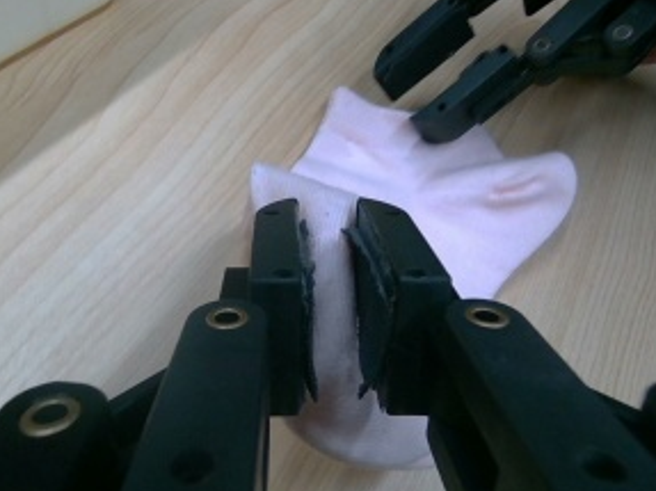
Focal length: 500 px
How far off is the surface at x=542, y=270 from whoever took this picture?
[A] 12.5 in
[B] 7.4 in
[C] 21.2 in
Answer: B
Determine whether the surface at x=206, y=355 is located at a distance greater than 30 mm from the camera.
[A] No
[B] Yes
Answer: B
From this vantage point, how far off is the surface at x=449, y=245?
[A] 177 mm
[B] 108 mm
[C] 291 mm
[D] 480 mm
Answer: A
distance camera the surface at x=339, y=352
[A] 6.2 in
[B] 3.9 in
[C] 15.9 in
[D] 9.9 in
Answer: B
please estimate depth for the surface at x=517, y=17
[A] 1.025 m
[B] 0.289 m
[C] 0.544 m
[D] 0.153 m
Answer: B
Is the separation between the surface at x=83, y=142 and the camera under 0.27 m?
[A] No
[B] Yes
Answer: B
